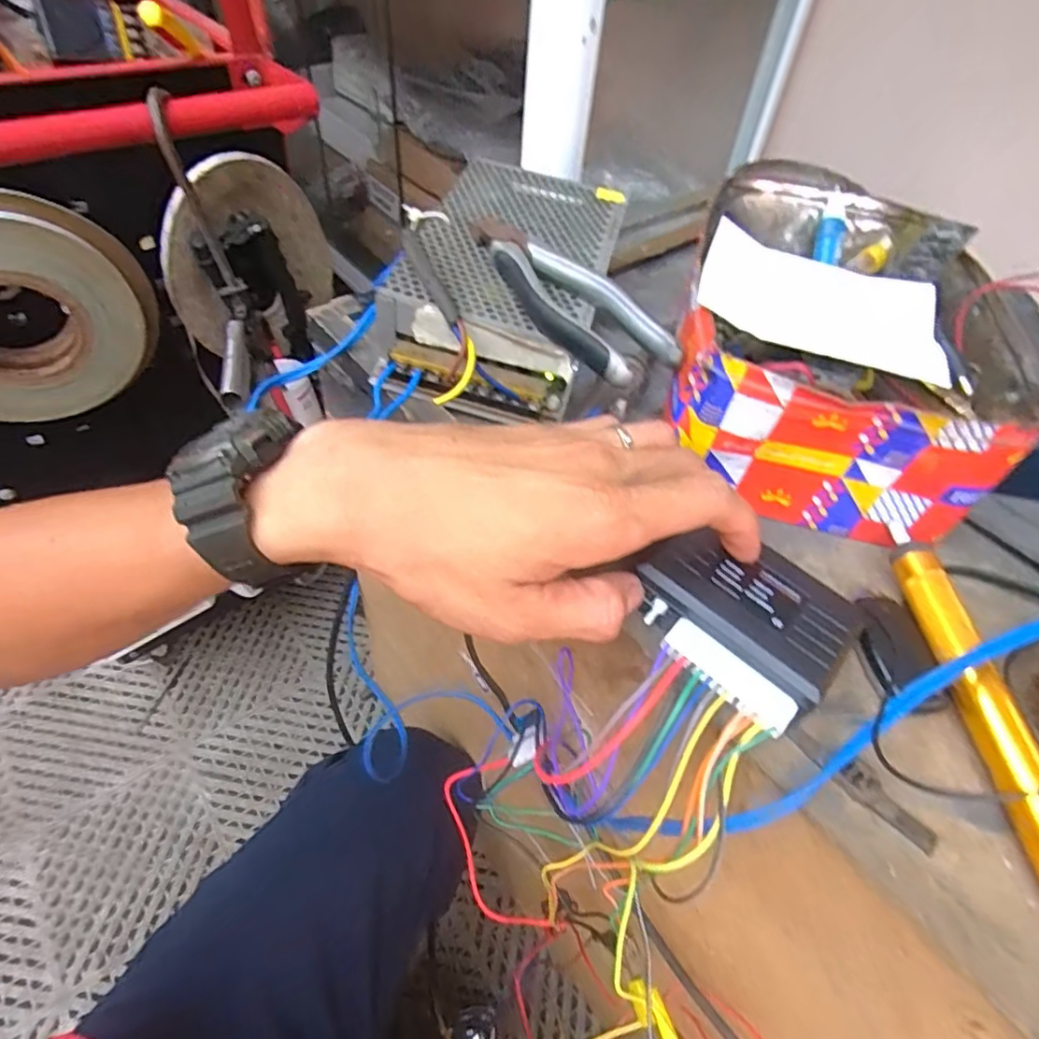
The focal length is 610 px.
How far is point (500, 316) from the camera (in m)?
0.34
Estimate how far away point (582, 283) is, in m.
0.32
